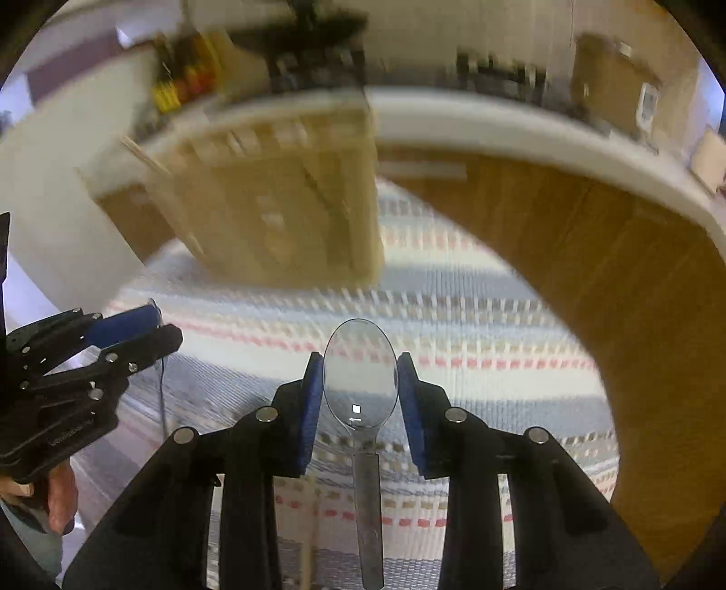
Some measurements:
Could you estimate how far the spot at pixel [483, 484] is from the camera? A rough figure will do.
=> 5 centimetres.
I'd like to know which is nearer the camera: the spot at pixel [346, 237] or the spot at pixel [396, 284].
=> The spot at pixel [346, 237].
Looking at this photo, what's the depth of the spot at pixel [530, 366]? A rough figure will do.
=> 20 centimetres.
Need to know if the spot at pixel [173, 120] is further from the camera than the spot at pixel [568, 294].
=> No.
At what distance from the camera does the spot at pixel [266, 247] appear? A rough figure will do.
=> 21 centimetres.
Not the pixel distance, the real one: how far is the spot at pixel [266, 247] from the spot at pixel [346, 237]? A rough figure will do.
=> 7 centimetres.
How long would a straight line from the spot at pixel [530, 366] to the spot at pixel [568, 294] be? A rough figure will do.
=> 51 centimetres.
what is distance between the spot at pixel [173, 120] and the spot at pixel [396, 284]
A rough figure will do.
=> 64 centimetres.
